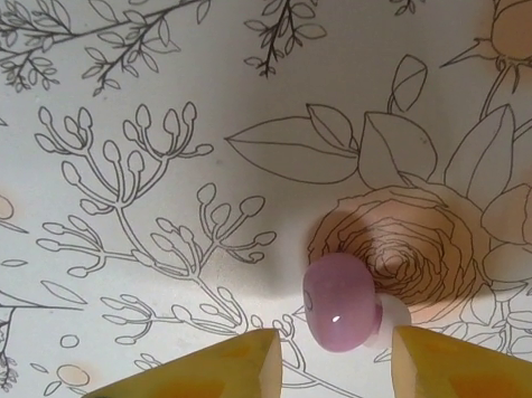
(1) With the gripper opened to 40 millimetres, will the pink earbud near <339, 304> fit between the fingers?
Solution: Yep
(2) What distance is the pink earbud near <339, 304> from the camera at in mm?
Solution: ~89 millimetres
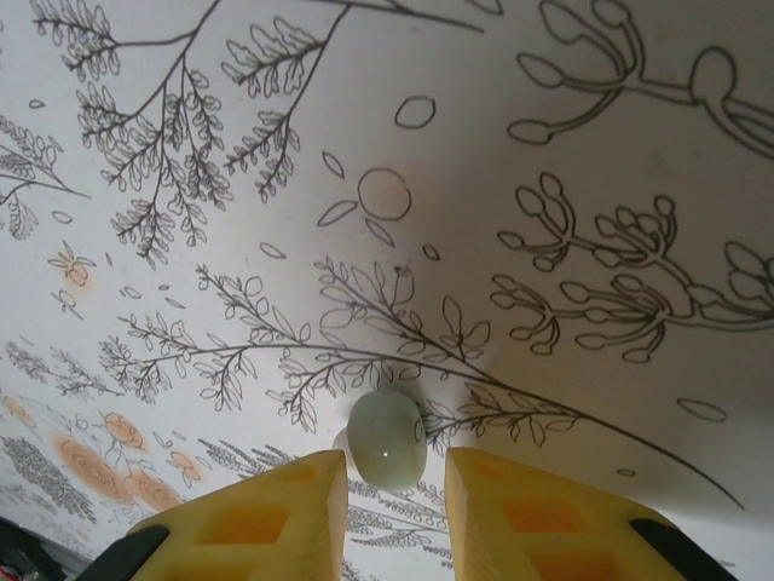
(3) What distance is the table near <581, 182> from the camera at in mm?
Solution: ~62 millimetres
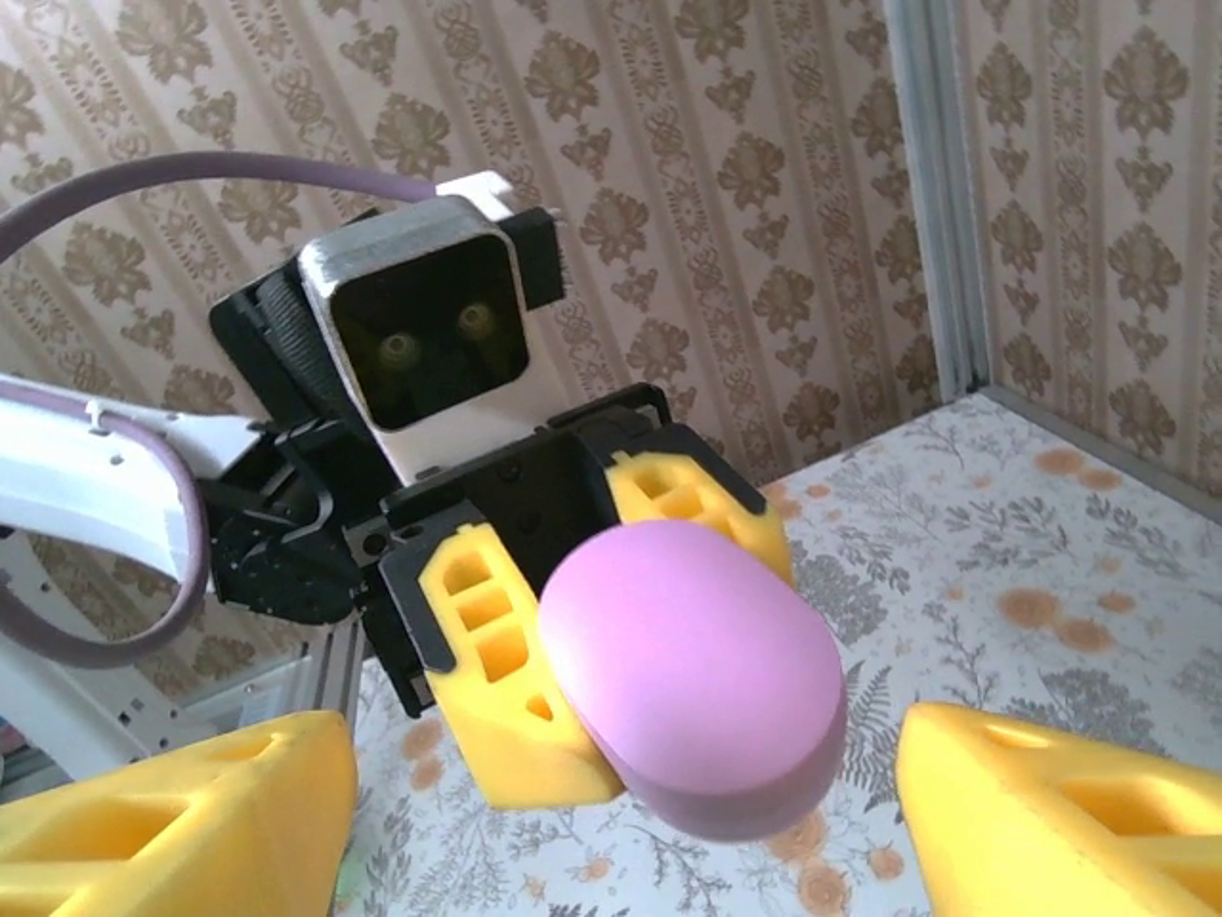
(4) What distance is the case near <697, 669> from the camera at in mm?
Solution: ~117 millimetres
